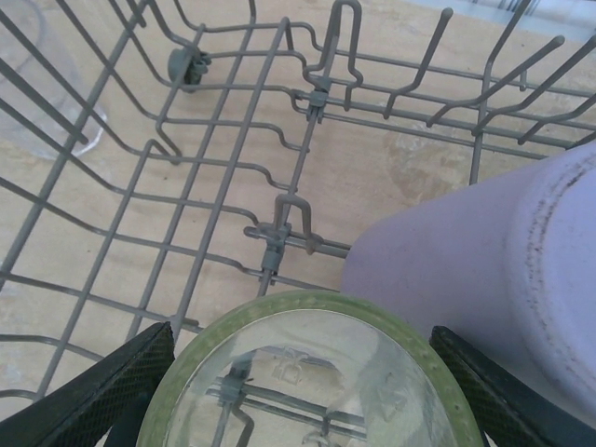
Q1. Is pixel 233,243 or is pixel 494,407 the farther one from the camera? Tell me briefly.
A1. Pixel 233,243.

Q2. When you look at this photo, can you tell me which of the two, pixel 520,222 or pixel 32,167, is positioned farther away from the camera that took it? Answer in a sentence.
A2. That's pixel 32,167.

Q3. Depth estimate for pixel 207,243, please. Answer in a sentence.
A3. It's roughly 18.0 cm from the lens.

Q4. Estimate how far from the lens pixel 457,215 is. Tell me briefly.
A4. Roughly 10.0 cm from the viewpoint.

